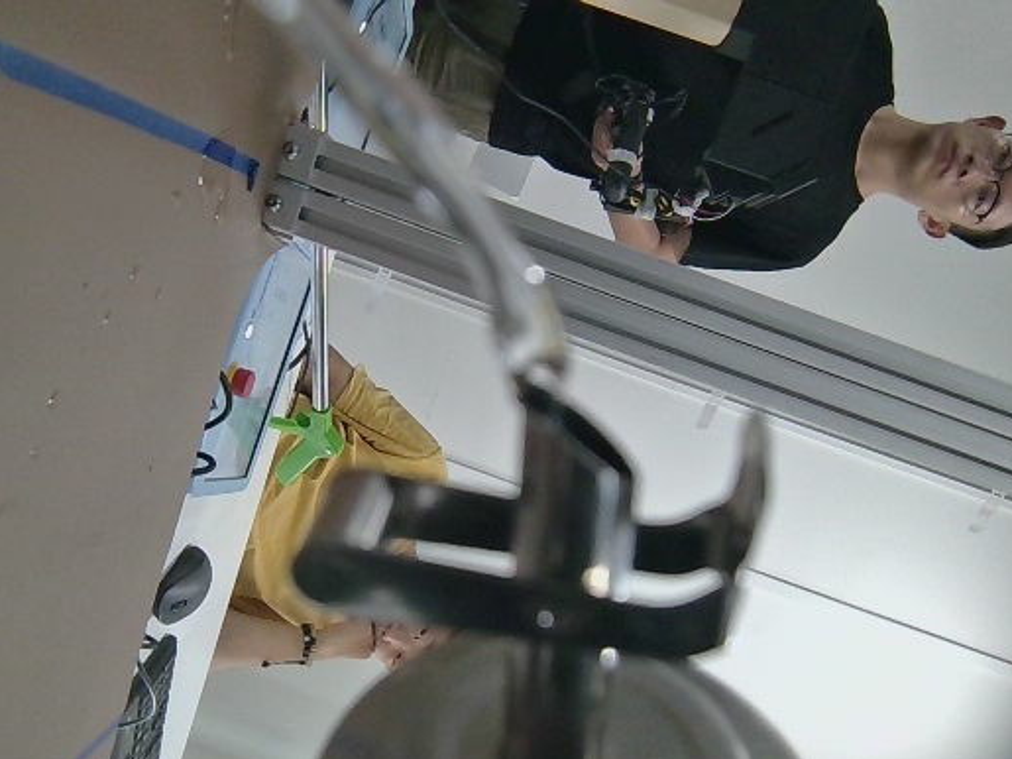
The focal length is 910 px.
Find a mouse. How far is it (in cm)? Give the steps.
Location: (187, 579)
Opposite edges: (165, 624), (202, 551)
Span in the image = sqrt((202 - 165)^2 + (624 - 551)^2) = 82 px
True span ≈ 9.3 cm
Depth = focal length * true span / span in the image = 910 * 9.3 / 82 = 103.2 cm
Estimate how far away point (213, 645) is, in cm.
140.3
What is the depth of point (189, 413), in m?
0.581
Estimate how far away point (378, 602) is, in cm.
15.1
